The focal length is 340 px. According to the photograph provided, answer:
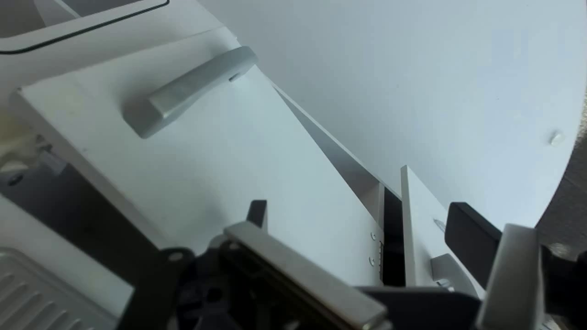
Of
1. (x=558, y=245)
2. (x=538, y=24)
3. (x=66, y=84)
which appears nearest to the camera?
(x=66, y=84)

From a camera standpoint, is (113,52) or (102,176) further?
(113,52)

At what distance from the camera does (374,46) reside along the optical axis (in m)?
0.42

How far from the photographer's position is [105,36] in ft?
0.74

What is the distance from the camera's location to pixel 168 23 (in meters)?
0.29

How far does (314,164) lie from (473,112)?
26.5 cm

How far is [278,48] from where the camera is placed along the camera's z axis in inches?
17.41

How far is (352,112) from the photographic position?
0.47 m

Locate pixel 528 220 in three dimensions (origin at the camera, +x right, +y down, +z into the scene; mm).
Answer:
(339, 77, 488)

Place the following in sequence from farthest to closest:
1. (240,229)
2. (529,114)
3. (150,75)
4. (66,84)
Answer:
(529,114), (150,75), (66,84), (240,229)

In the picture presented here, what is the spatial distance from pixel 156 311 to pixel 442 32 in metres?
0.42

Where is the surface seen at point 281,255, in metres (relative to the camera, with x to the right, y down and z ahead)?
(-0.004, 0.026, 0.099)

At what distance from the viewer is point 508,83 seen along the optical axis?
15.92 inches

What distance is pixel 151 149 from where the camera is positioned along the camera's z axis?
159 millimetres

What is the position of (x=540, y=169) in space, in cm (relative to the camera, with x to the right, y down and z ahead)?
(32.8, 0.3, 44.8)

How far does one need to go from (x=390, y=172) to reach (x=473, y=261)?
14.33 inches

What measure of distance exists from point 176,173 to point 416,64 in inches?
13.84

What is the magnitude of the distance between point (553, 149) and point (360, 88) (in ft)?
0.85

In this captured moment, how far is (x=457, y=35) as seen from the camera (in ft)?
1.28

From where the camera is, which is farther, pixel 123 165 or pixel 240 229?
pixel 123 165

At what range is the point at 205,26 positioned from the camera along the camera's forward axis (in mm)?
341

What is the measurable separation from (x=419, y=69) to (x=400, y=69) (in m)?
0.02

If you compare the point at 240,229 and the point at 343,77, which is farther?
the point at 343,77
